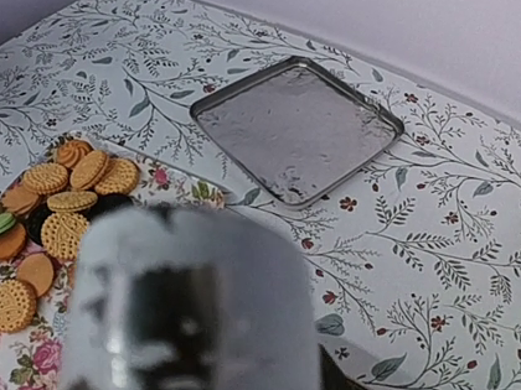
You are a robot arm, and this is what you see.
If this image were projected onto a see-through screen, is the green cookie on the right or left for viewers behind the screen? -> right
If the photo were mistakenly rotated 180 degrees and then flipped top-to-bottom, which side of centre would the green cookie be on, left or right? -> right
